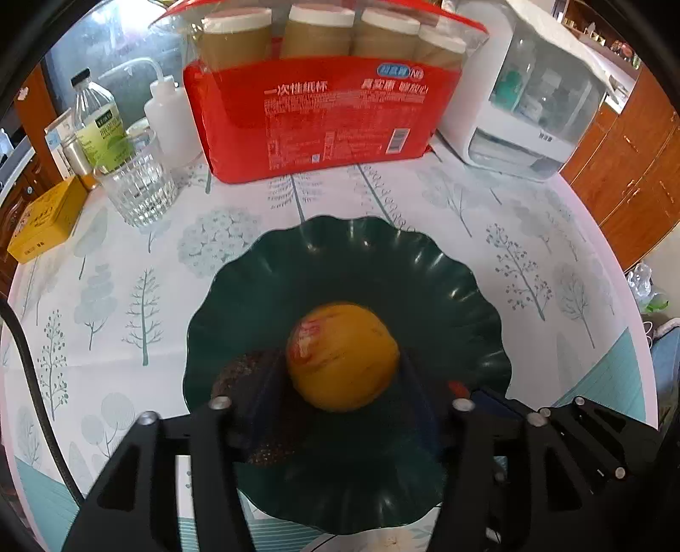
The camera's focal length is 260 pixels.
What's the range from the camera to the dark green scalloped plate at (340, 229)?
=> 8.6 inches
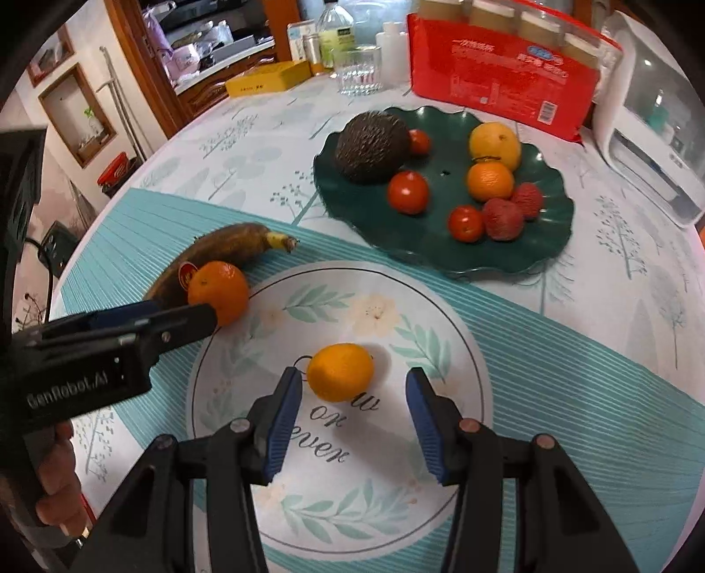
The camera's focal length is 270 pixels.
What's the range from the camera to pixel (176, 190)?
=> 11.1 inches
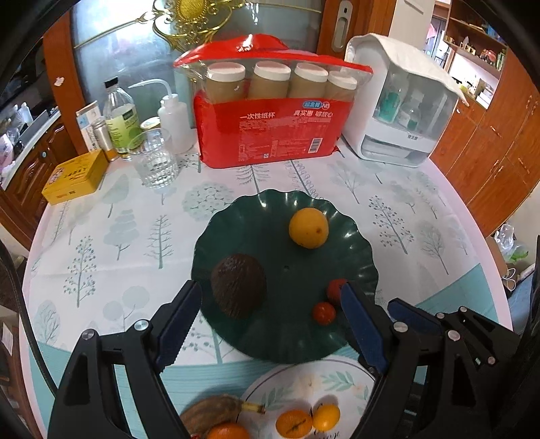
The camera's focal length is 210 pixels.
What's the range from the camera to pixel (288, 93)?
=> 11.0 inches
